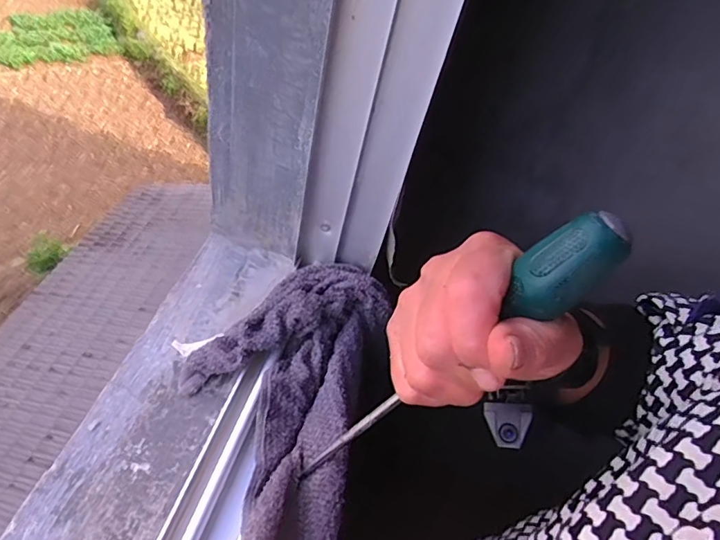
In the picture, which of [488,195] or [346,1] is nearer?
[346,1]

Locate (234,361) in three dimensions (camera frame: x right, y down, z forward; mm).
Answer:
(-98, 71, 382)

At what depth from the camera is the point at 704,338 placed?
336 millimetres

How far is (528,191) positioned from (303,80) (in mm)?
460

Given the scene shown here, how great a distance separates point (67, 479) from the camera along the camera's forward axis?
336 mm

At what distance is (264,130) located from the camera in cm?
40.1

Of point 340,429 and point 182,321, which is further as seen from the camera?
point 182,321

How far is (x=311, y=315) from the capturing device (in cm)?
39.1

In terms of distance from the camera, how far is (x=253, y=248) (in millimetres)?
501

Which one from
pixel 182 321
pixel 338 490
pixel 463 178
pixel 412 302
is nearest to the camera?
pixel 412 302

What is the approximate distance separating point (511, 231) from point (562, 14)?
0.296 metres

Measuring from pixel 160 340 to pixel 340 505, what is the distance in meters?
0.221

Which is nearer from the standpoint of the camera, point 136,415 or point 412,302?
point 412,302

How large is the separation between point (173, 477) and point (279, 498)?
0.124 metres

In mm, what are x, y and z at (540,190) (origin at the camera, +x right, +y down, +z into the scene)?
(256, -114, 723)

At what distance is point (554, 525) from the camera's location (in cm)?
29.4

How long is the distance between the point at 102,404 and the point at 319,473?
0.189 m

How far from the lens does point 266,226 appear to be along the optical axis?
0.481 meters

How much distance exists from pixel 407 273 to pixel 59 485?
556 millimetres

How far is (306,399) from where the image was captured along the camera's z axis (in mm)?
370

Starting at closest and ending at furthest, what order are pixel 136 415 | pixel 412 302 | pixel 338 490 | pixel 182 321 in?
pixel 412 302 → pixel 338 490 → pixel 136 415 → pixel 182 321

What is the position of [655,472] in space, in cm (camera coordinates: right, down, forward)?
(13.1, 9.0, 22.9)

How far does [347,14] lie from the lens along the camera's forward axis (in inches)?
12.00
